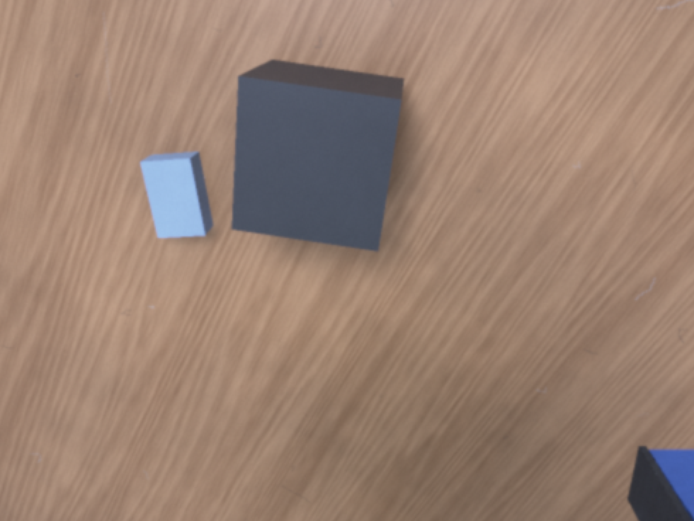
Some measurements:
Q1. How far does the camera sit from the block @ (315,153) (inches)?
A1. approximately 6.6 inches

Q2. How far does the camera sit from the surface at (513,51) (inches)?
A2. approximately 7.5 inches

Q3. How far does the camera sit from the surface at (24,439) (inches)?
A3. approximately 10.6 inches

